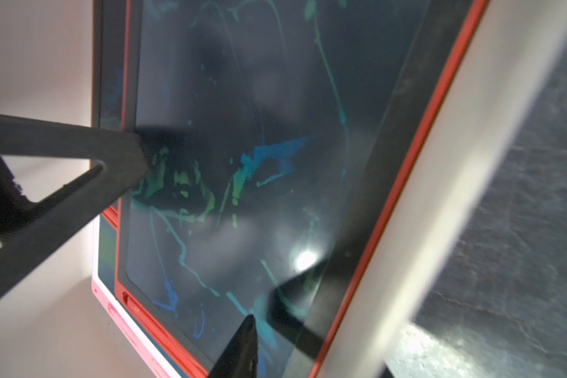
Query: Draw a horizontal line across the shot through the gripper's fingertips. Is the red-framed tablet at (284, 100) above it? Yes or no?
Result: yes
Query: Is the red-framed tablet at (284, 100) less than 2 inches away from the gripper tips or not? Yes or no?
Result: no
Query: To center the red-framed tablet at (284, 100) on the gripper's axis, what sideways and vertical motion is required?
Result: 0.2 inches left, 3.2 inches up
